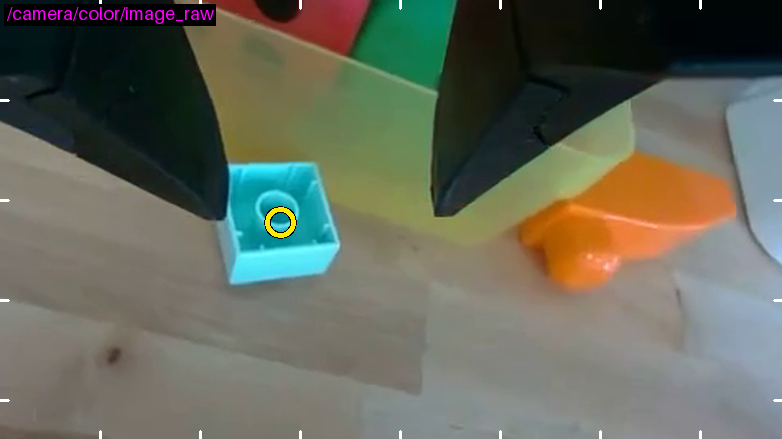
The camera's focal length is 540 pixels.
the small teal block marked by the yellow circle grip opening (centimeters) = 3
